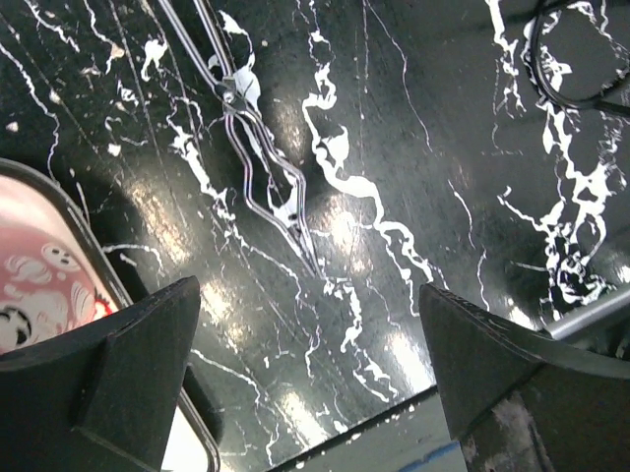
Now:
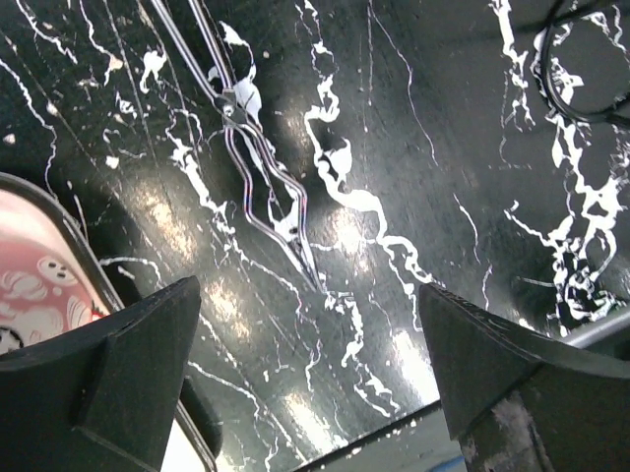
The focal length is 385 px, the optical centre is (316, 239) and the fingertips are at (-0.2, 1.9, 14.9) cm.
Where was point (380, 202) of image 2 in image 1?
[377, 188]
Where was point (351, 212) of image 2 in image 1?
[349, 198]
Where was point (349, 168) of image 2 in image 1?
[347, 155]
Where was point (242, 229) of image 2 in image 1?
[242, 216]
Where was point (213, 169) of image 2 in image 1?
[214, 156]
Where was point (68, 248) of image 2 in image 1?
[71, 234]
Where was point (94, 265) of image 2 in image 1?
[97, 252]
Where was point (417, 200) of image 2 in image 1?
[413, 185]
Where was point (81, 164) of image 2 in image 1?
[83, 152]
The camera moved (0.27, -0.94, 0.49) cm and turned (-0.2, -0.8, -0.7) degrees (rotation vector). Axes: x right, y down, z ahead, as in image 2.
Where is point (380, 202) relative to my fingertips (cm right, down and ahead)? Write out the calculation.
Match in image 1: (377, 188)
Lens distortion: small
Without the rotation = (377, 188) rotated by (0.2, 0.8, 0.7) degrees = (383, 187)
Parallax in y = 187 − 202 = -15 px
Pixels from centre = 187 − 239 = -52 px
Depth = (focal length × move down − pixels from centre × move ahead) / parallax = (385 × (-0.94) − (-52) × 0.49) / (-15) = (-361.9 − (-25.48)) / (-15) = -336.42 / (-15) = 22.4 cm
Right of the camera = (x − centre x) × depth / focal length = (380 − 316) × 22.4 / 385 = 3.7 cm
Down from the camera = (y − centre y) × depth / focal length = (202 − 239) × 22.4 / 385 = -2.2 cm
From the fingertips = (right, down, depth) − fingertips = (3.7, -2.2, 22.4) − (-0.2, 1.9, 14.9) = (3.9, -4.1, 7.5) cm
Would closing now pinch that exact spot? no
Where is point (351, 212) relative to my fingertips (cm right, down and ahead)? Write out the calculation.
Match in image 1: (349, 198)
Lens distortion: small
Without the rotation = (349, 198) rotated by (0.2, 0.8, 0.7) degrees = (355, 197)
Parallax in y = 197 − 212 = -15 px
Pixels from centre = 197 − 239 = -42 px
Depth = (focal length × move down − pixels from centre × move ahead) / parallax = (385 × (-0.94) − (-42) × 0.49) / (-15) = (-361.9 − (-20.58)) / (-15) = -341.32 / (-15) = 22.8 cm
Right of the camera = (x − centre x) × depth / focal length = (351 − 316) × 22.8 / 385 = 2.1 cm
Down from the camera = (y − centre y) × depth / focal length = (212 − 239) × 22.8 / 385 = -1.6 cm
From the fingertips = (right, down, depth) − fingertips = (2.1, -1.6, 22.8) − (-0.2, 1.9, 14.9) = (2.3, -3.5, 7.9) cm
Would closing now pinch that exact spot? no
